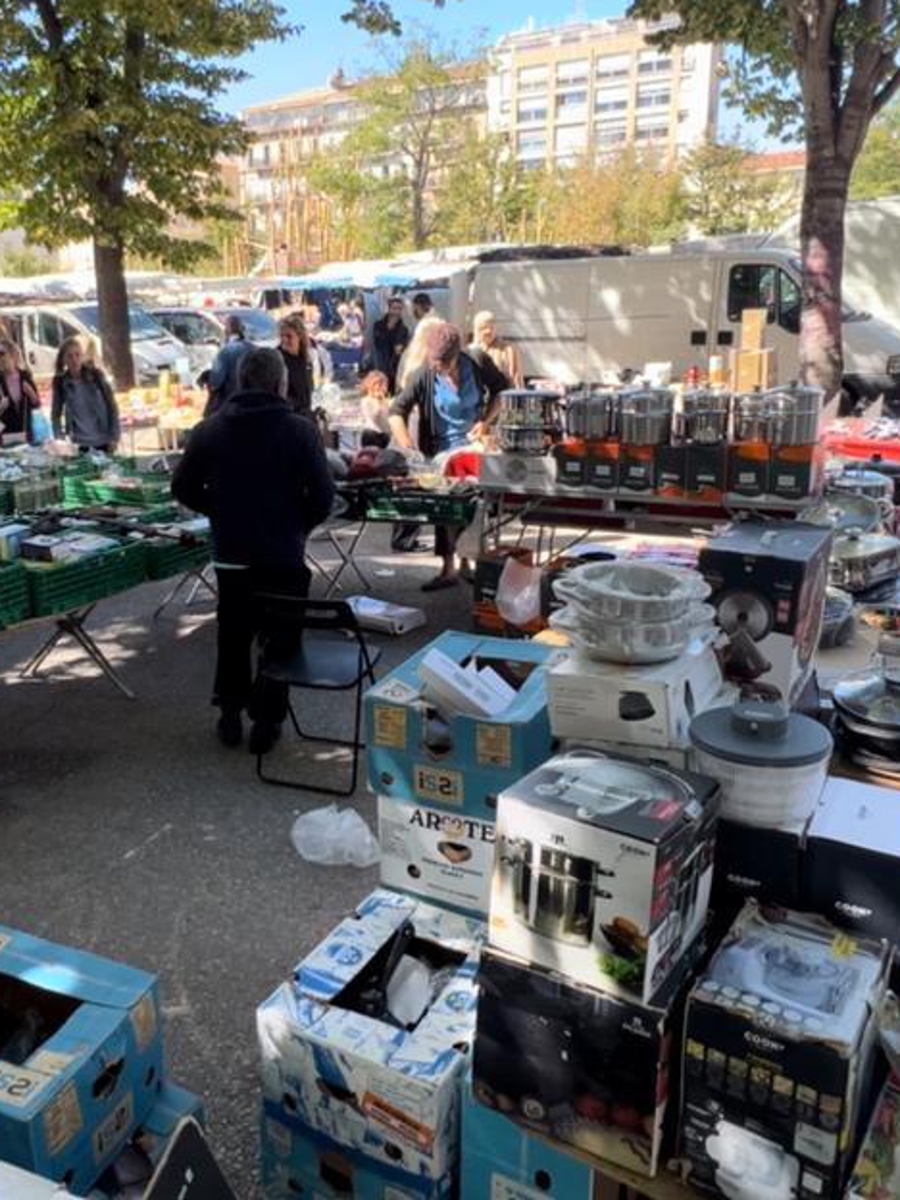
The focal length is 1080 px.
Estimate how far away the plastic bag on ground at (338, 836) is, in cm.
406.6
